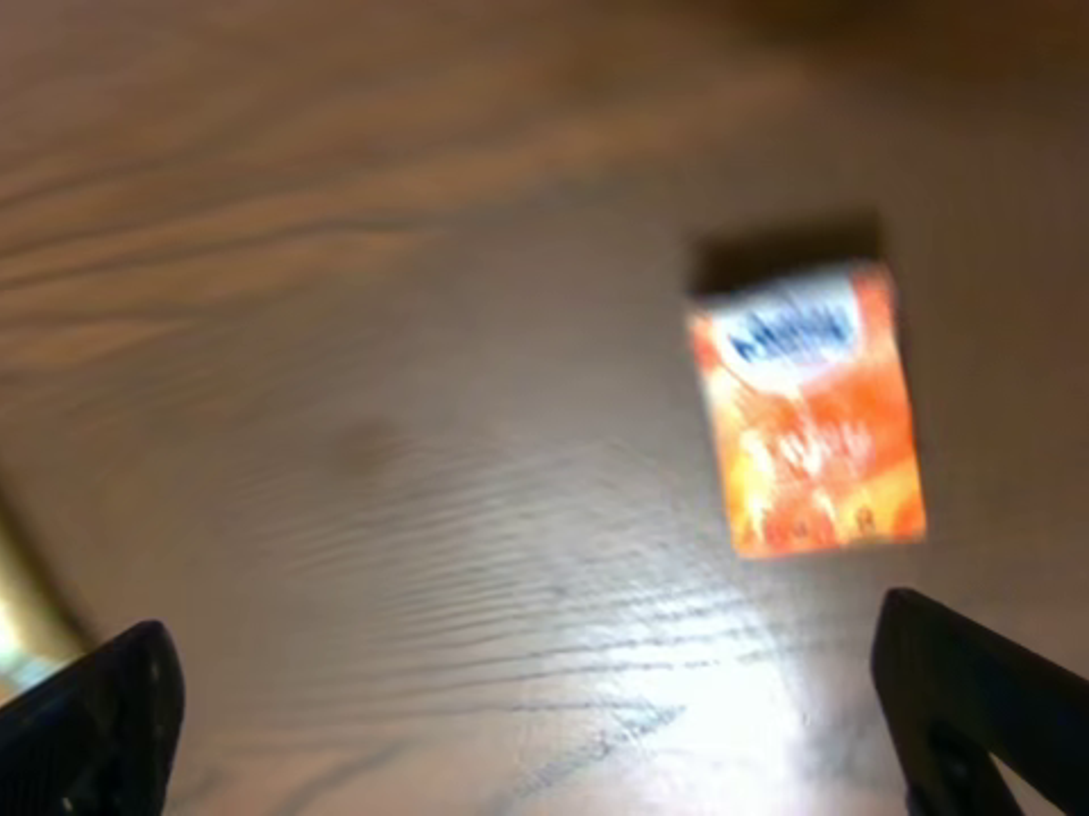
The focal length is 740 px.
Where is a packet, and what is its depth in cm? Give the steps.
Location: (797, 354)
Opposite edges: (786, 278), (825, 550)
Apparent span = √((825 - 786)² + (550 - 278)²) = 275 px
Actual span ≈ 7.5 cm
Distance = focal length · actual span / apparent span = 740 · 7.5 / 275 = 20.2 cm
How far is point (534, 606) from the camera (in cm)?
25.8
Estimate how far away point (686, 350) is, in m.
0.224
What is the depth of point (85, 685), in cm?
7.8
